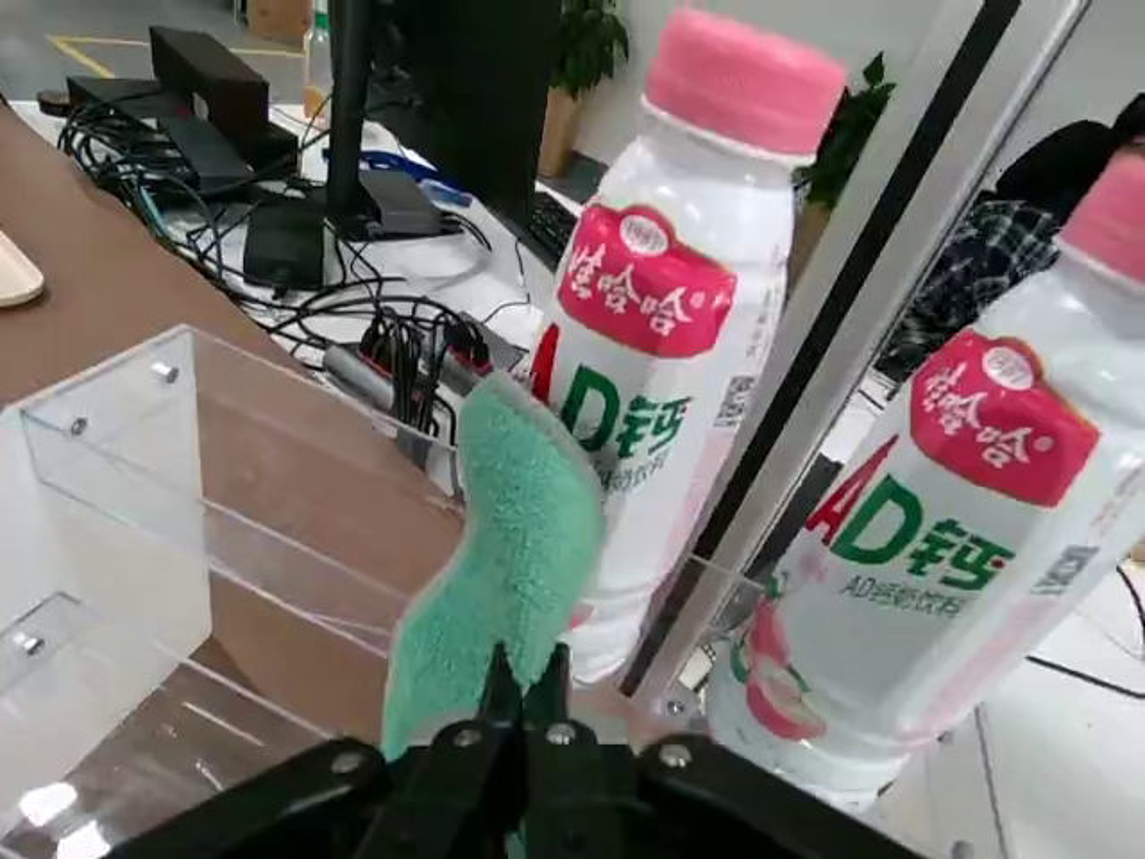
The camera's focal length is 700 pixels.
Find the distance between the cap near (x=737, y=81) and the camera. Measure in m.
0.131 m

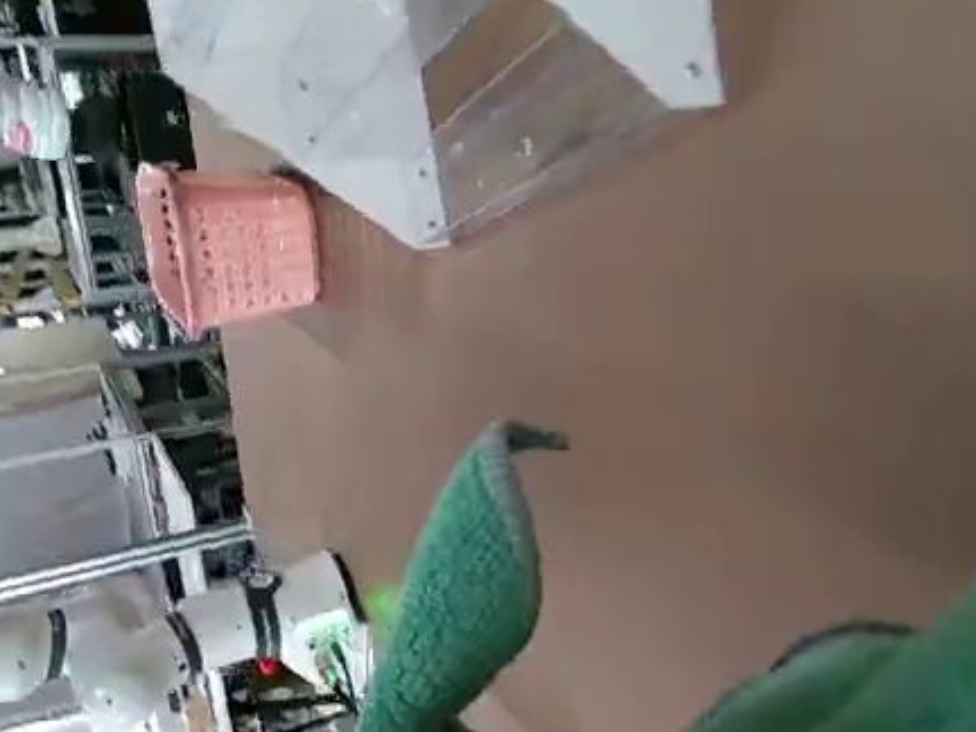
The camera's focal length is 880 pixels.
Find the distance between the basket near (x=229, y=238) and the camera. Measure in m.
1.014 m

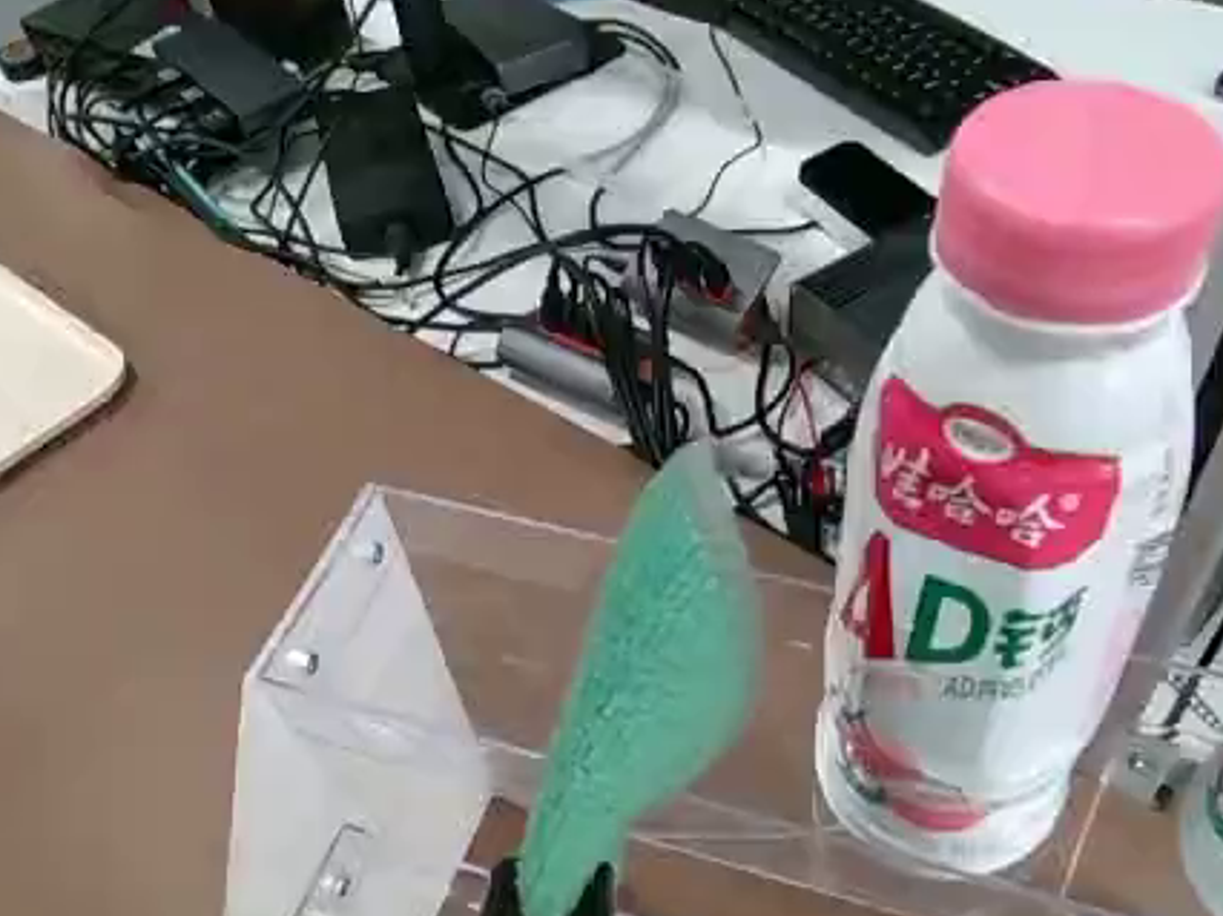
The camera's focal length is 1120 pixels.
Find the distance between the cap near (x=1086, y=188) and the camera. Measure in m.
0.154 m

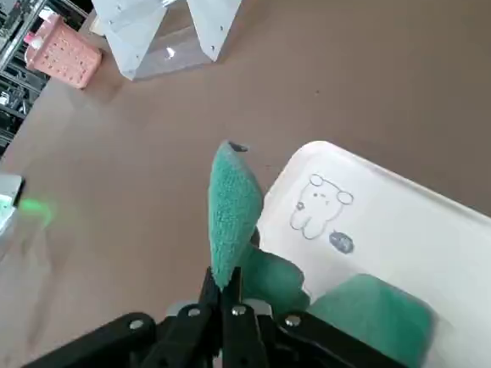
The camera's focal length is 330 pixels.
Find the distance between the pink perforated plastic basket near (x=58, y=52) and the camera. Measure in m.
1.024 m

